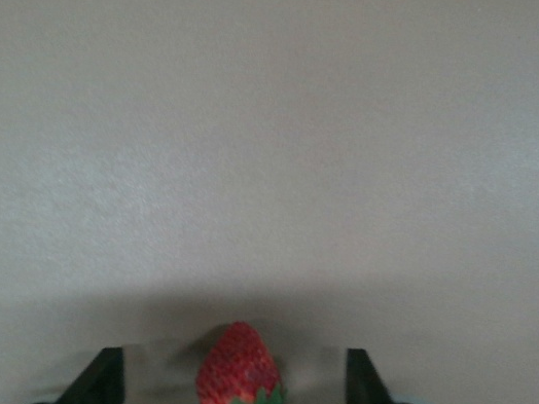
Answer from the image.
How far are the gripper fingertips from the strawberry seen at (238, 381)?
Approximately 2.9 cm
